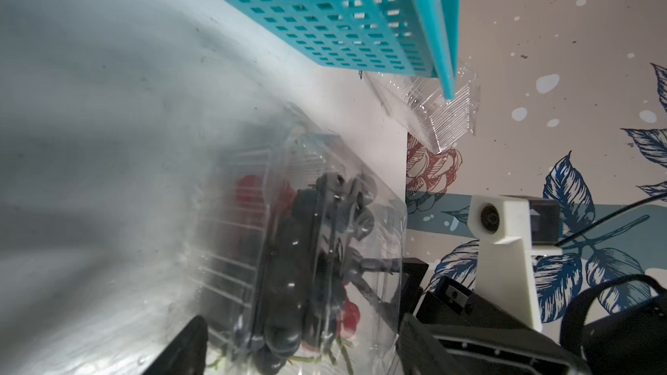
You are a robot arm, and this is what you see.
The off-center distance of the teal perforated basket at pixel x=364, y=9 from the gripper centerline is 2.7 centimetres right.
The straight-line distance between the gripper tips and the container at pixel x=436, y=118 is 27.3 centimetres.
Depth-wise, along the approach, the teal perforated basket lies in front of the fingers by 6.8 centimetres.
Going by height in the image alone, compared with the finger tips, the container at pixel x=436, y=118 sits higher.
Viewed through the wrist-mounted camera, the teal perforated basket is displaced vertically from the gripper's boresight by 9.8 centimetres up.
